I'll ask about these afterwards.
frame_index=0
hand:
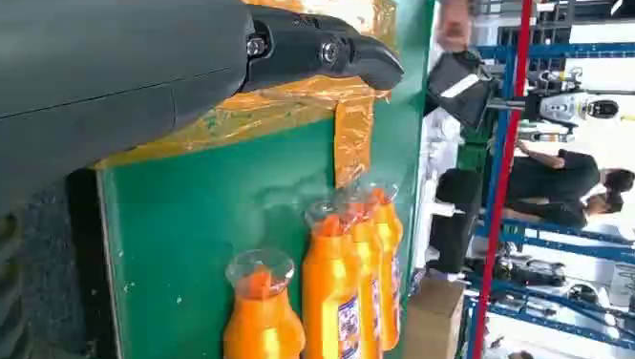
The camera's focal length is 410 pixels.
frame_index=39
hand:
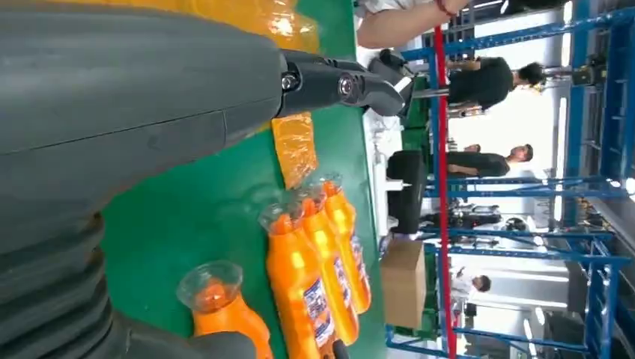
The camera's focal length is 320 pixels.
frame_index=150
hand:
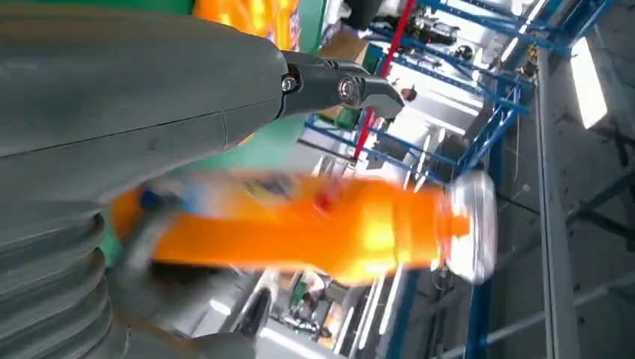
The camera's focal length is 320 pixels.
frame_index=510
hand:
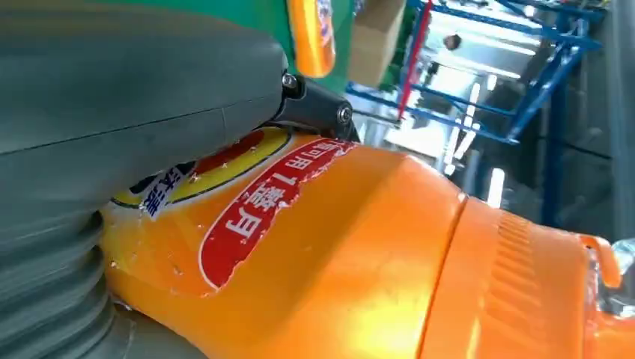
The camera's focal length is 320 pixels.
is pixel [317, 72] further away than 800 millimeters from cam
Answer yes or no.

no

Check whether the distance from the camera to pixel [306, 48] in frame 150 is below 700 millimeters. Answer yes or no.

no

